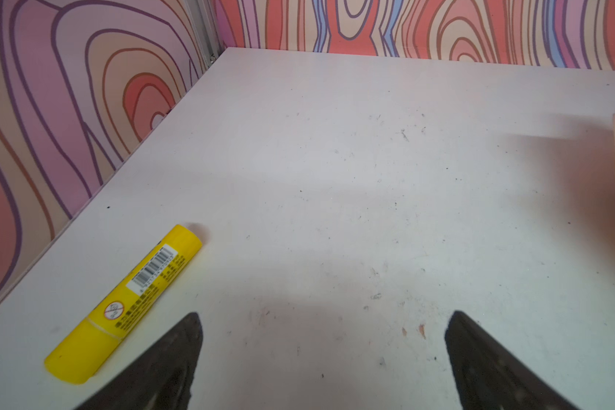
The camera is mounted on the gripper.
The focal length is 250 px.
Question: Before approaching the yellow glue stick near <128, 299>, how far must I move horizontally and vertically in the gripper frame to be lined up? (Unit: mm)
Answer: left by 124 mm, down by 43 mm

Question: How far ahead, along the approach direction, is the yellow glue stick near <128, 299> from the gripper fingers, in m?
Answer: approximately 0.052 m

